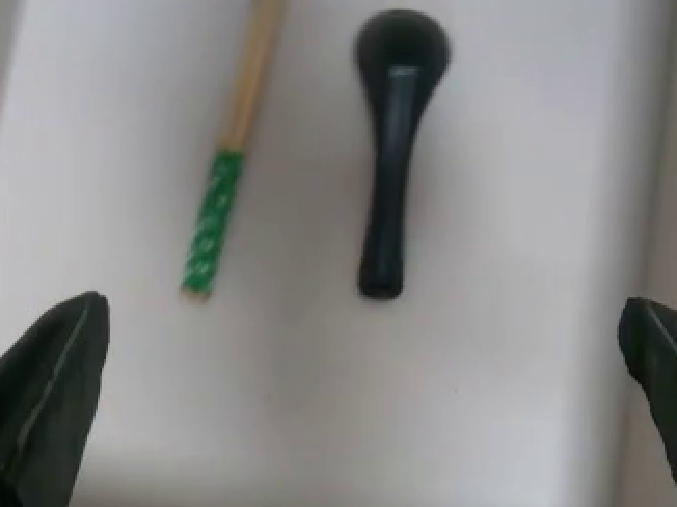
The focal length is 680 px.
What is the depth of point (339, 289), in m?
0.337
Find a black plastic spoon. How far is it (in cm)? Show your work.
Location: (383, 169)
Endpoints: (402, 11), (402, 289)
Size in pixels = 289 - 11 = 278 px
Physical size ≈ 14.1 cm
Depth = focal length · physical size / size in pixels = 680 · 14.1 / 278 = 34.5 cm
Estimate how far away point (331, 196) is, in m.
0.341
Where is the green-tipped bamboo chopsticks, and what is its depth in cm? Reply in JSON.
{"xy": [229, 148], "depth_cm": 33.6}
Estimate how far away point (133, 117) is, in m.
0.342
